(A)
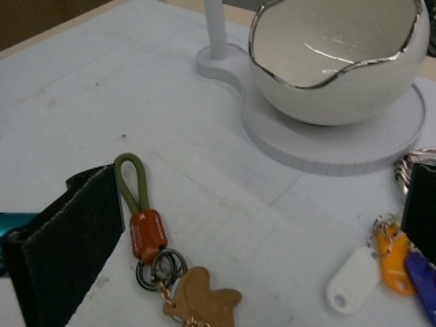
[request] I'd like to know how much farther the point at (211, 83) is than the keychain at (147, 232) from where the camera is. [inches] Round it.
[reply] 5 in
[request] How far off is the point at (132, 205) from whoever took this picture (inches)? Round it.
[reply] 9 in
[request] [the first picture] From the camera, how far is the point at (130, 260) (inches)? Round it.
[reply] 8 in
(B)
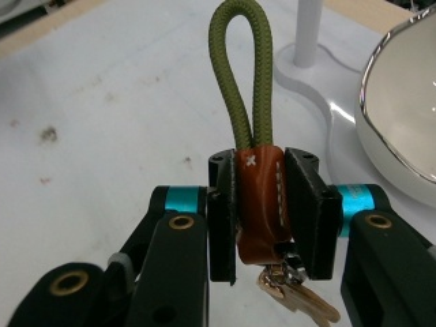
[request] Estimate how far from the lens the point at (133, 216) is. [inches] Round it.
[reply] 10 in
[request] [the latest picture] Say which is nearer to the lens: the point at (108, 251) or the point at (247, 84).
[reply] The point at (108, 251)
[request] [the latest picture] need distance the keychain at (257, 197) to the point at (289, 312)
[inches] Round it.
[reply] 5 in
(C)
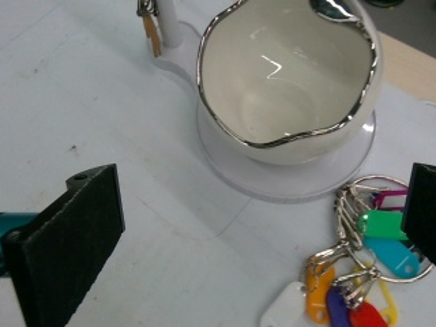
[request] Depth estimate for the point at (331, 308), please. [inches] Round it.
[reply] 9 in
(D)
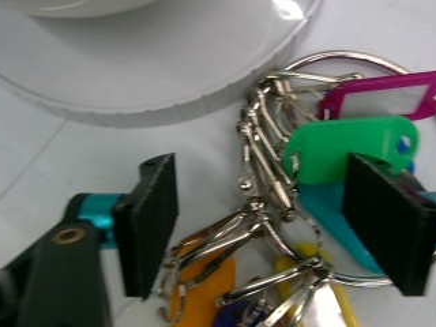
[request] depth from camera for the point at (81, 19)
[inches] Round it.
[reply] 4 in
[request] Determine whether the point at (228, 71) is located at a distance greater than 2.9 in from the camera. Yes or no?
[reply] Yes
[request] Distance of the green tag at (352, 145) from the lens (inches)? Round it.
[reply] 4 in
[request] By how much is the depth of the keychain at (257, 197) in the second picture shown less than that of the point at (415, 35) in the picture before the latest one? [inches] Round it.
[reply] 41 in
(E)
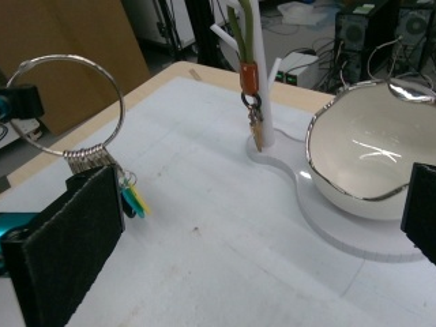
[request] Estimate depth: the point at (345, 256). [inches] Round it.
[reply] 11 in
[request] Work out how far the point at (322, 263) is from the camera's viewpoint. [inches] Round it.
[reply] 11 in
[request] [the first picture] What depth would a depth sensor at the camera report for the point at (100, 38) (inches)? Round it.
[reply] 18 in
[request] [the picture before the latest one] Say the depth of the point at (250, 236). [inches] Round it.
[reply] 4 in
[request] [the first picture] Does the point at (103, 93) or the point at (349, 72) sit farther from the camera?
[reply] The point at (103, 93)
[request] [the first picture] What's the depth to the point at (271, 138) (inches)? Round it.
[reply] 10 in
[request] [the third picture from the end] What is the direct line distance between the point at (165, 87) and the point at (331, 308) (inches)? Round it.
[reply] 10 in
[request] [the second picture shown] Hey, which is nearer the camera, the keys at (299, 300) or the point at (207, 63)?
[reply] The keys at (299, 300)
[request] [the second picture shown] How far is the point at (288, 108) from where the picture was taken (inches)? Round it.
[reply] 11 in
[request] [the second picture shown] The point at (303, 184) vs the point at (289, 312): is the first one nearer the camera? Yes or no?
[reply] Yes
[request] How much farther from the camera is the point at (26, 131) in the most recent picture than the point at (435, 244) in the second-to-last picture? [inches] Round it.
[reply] 67 in
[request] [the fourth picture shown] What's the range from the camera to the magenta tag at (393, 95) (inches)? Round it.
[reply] 4 in
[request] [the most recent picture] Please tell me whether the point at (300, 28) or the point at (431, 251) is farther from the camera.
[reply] The point at (300, 28)
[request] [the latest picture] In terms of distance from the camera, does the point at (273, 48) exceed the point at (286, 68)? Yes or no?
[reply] Yes
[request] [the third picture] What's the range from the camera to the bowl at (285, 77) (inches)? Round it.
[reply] 11 in
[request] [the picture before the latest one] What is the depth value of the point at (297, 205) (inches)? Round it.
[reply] 4 in
